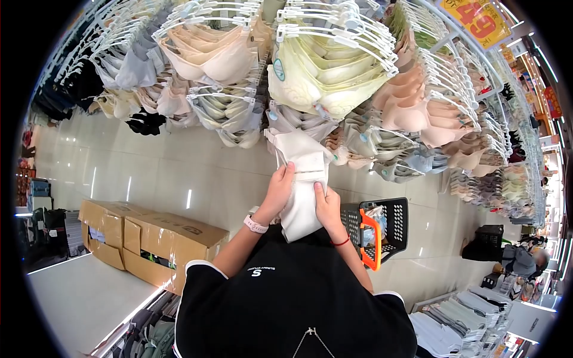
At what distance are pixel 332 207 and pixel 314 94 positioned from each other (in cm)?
26.1

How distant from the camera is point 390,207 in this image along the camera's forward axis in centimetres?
127.6

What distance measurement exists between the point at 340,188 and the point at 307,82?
1.340 metres

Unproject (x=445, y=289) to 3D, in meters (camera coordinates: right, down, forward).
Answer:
(2.164, 1.446, 1.758)

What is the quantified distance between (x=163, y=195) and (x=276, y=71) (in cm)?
146.6

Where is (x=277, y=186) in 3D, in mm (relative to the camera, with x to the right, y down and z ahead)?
(-45, -10, 389)

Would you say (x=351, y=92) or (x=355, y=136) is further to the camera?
(x=355, y=136)

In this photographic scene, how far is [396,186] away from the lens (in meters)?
1.772

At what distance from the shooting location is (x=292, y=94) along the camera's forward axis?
1.264ft

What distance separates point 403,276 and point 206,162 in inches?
91.08

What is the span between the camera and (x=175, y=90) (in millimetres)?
612

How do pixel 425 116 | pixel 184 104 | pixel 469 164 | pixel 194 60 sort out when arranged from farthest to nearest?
1. pixel 184 104
2. pixel 469 164
3. pixel 425 116
4. pixel 194 60

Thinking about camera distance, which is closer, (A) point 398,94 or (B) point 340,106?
(B) point 340,106

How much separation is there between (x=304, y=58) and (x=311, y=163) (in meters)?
0.257

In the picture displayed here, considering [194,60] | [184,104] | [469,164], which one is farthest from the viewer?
[184,104]

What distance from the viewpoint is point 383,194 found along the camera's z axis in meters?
1.691

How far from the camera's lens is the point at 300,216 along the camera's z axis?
40.9 centimetres

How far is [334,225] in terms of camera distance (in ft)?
1.324

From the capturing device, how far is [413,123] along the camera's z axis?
1.625ft

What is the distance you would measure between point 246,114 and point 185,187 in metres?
1.007

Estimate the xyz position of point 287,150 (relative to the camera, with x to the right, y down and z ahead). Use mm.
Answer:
(-24, -94, 416)

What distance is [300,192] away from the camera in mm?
402

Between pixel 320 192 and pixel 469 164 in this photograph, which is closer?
pixel 320 192
